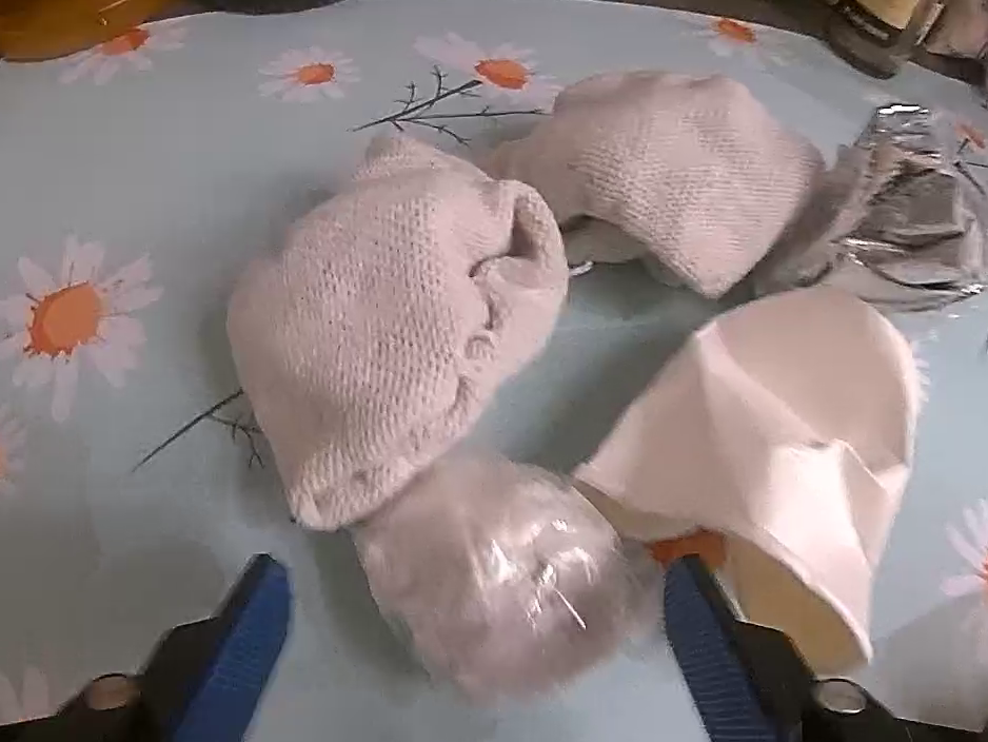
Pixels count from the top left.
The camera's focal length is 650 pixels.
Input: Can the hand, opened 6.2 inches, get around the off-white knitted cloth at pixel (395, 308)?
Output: Yes
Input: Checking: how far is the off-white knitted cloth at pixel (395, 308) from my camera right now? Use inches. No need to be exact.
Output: 5
